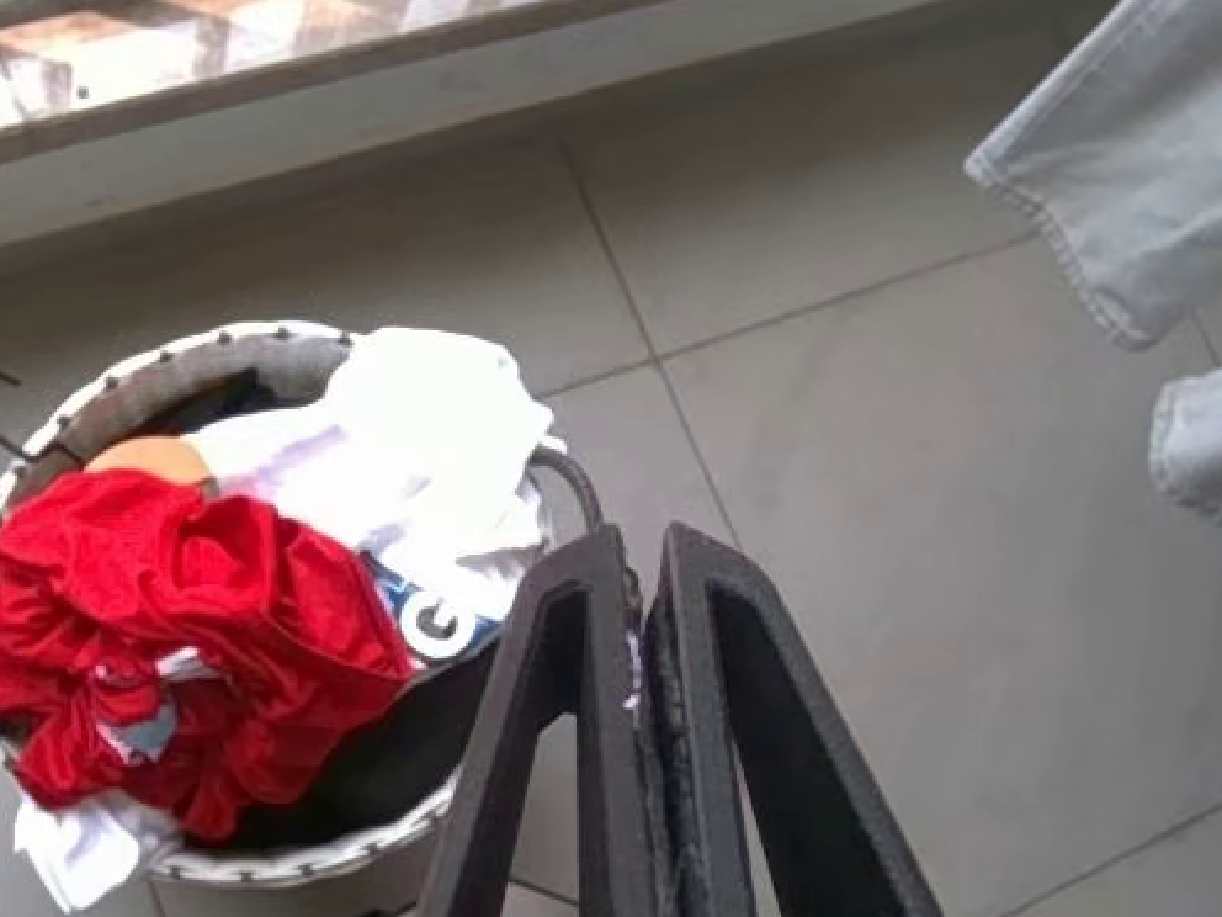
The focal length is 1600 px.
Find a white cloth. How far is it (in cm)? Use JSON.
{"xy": [390, 462], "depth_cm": 105.8}
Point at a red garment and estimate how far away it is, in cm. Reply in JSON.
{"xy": [151, 568], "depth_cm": 93.2}
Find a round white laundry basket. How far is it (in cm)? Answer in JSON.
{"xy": [291, 351], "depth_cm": 108.6}
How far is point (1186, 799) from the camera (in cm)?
162.2
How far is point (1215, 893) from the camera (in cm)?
161.2
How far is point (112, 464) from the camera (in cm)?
102.2
